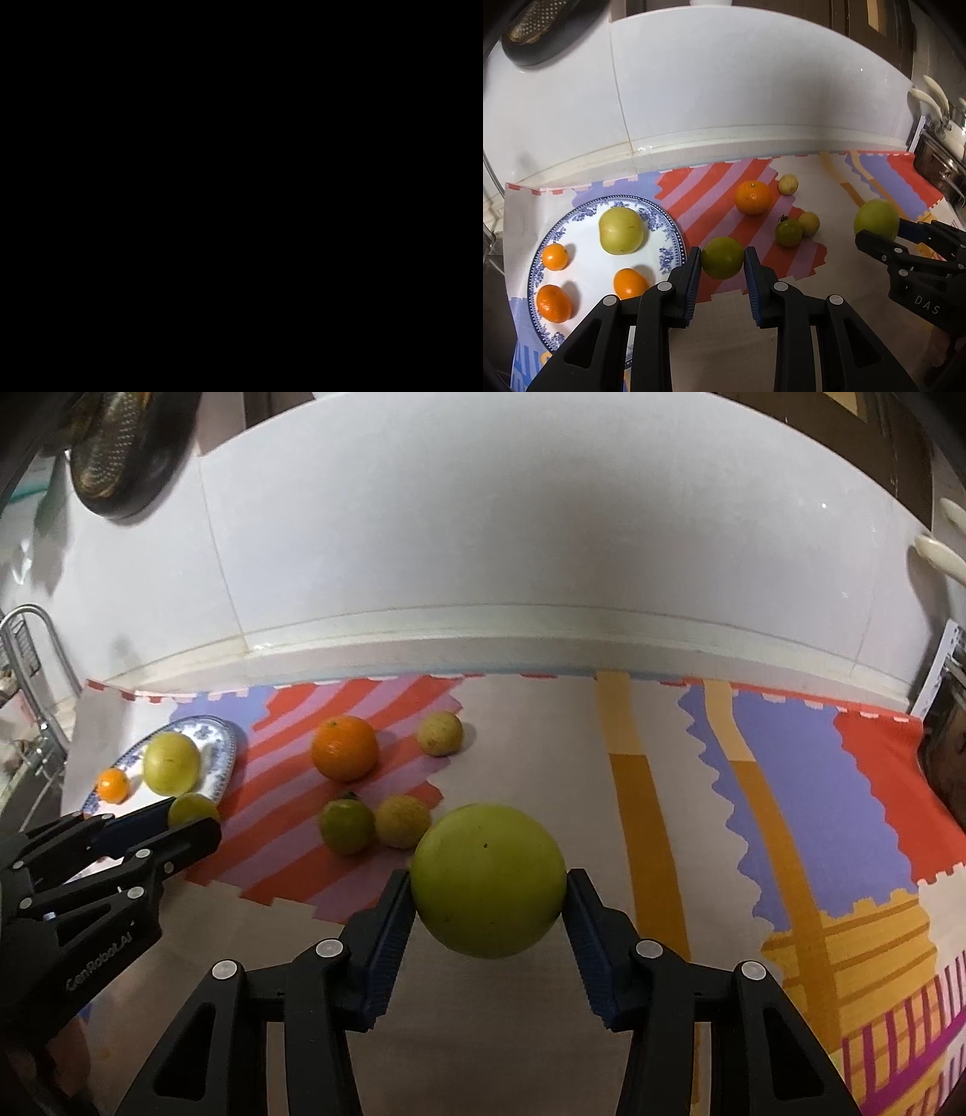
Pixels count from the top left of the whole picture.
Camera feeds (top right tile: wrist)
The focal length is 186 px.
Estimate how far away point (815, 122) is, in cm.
27.5
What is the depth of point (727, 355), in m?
0.110
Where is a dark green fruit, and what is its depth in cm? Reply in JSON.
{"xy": [788, 233], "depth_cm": 17.2}
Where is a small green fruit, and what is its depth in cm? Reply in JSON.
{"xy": [722, 257], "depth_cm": 10.9}
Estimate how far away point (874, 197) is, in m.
0.234
